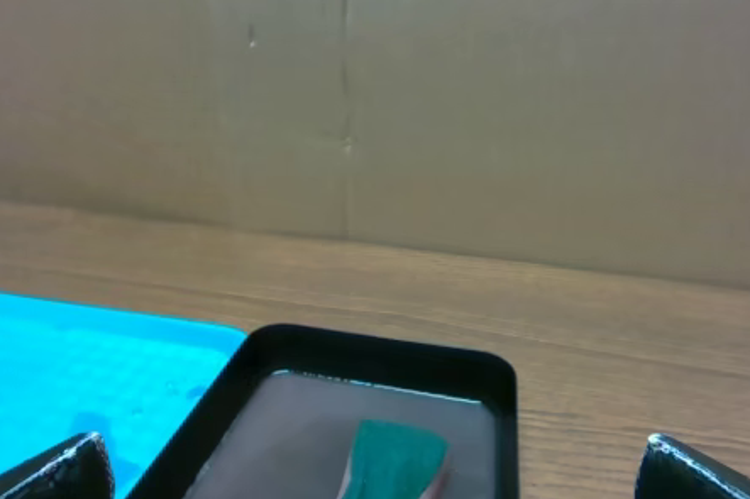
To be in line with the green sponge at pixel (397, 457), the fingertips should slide 0.013 m right.
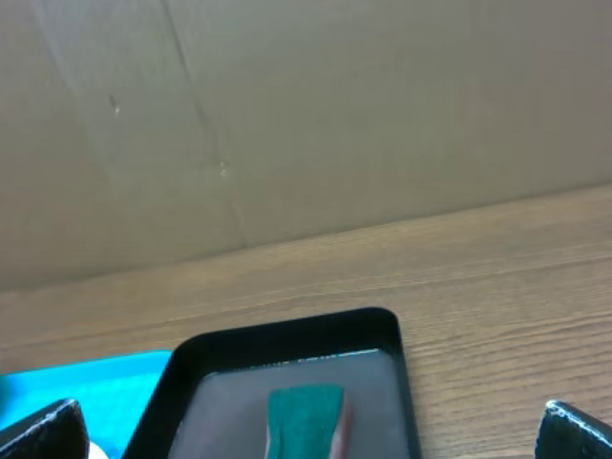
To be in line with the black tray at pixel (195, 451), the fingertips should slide 0.084 m left.
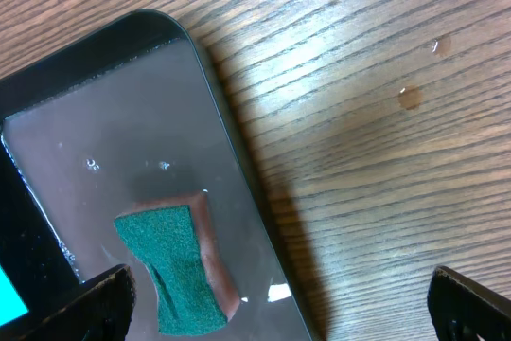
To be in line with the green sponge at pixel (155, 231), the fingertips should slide 0.079 m left.
